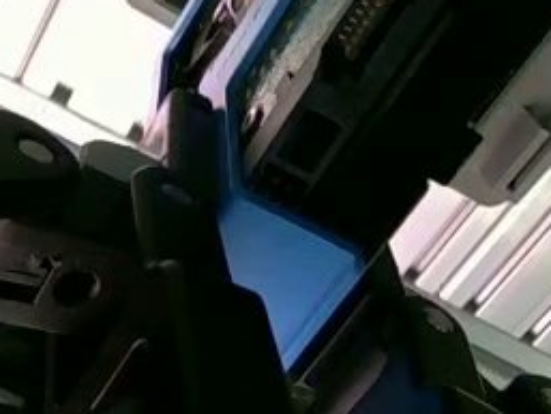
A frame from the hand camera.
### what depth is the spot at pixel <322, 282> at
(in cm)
It's about 13.8 centimeters away.

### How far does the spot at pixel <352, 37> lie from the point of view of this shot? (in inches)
5.0 inches.

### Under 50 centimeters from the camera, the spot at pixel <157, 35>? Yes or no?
yes

